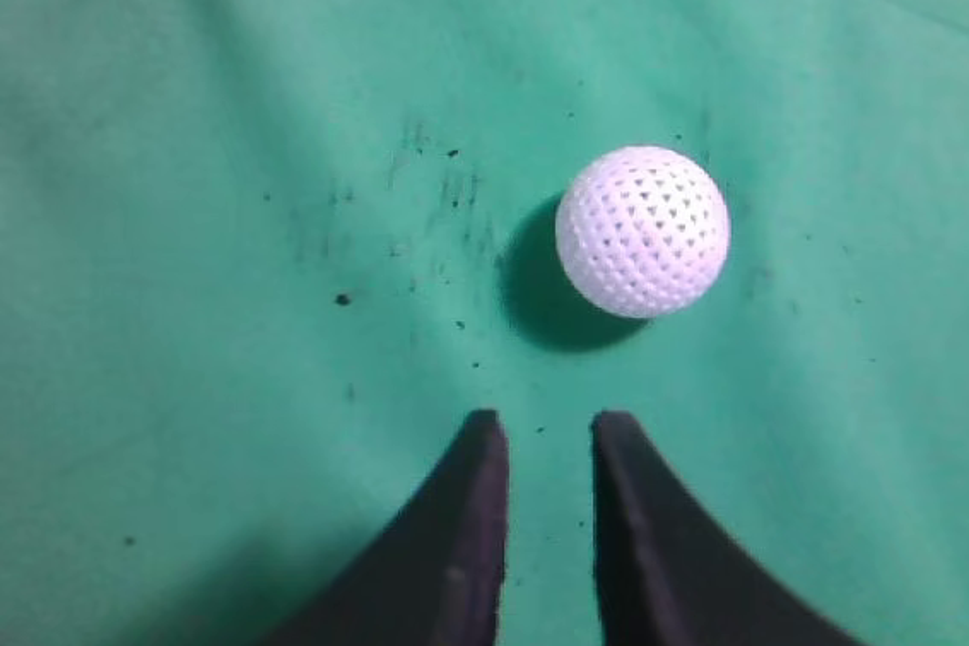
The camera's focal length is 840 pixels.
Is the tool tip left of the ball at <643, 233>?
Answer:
Yep
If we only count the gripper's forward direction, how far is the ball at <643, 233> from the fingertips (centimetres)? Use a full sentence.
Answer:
The approach depth from the fingertips to the ball at <643, 233> is about 6.5 cm.
